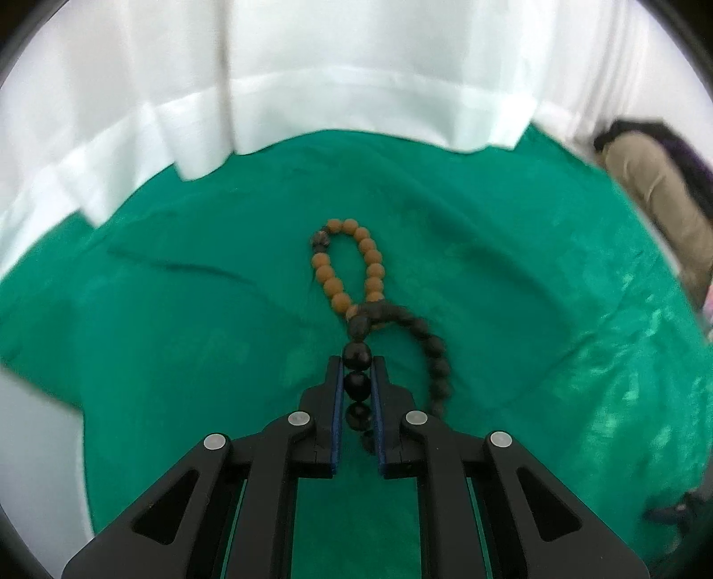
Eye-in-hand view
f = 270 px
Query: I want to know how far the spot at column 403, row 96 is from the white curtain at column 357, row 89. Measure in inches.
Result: Just about 2.3in.
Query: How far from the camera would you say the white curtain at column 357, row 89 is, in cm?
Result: About 25.9cm.
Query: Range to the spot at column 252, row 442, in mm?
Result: About 69mm from the camera.
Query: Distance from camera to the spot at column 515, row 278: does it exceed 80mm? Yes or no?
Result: yes
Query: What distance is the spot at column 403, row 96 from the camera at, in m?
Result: About 0.265m from the camera.
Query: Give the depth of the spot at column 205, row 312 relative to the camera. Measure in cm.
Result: The depth is 15.1cm.
